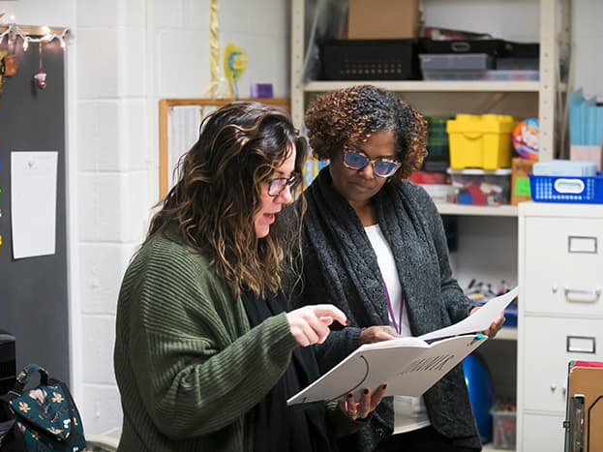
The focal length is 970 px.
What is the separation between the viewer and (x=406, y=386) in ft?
6.55

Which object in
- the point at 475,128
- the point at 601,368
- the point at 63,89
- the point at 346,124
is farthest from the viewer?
the point at 475,128

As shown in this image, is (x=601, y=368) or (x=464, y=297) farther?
(x=464, y=297)

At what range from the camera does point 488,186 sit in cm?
378

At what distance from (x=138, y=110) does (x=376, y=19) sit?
117cm

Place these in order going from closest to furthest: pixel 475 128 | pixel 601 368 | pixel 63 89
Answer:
1. pixel 601 368
2. pixel 63 89
3. pixel 475 128

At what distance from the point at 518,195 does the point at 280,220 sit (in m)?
2.04

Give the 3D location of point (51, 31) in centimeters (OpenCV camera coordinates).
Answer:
(-78, -61, 302)

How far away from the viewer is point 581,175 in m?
3.26

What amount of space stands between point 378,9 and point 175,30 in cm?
93

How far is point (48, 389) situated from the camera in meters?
2.58

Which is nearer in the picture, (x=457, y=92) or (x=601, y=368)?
(x=601, y=368)

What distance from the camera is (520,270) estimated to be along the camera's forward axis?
333cm

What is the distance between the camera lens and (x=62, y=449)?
251 centimetres

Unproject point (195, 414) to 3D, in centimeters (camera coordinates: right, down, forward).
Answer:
(-17, 30, 153)

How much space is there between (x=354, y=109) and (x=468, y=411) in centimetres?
78

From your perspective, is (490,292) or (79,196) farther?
(490,292)

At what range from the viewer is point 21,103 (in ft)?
9.45

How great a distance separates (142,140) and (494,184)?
1.39m

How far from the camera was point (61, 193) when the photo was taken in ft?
10.2

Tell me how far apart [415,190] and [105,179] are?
1181mm

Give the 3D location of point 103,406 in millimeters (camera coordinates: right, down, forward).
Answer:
(-668, 609, 3263)

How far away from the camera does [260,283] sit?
1718mm
